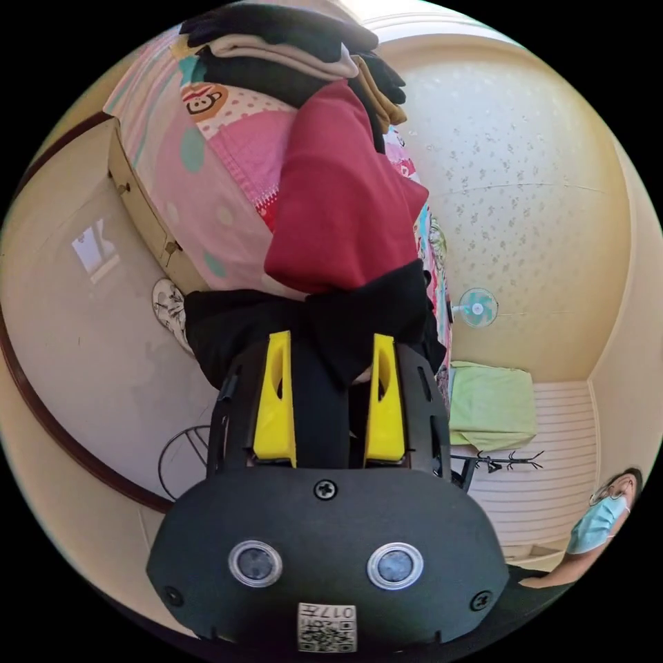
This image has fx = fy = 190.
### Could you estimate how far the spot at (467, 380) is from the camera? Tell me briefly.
Roughly 2.1 meters.

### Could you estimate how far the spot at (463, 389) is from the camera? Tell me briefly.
Roughly 2.1 meters.

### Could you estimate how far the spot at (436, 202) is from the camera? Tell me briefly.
Roughly 1.3 meters.

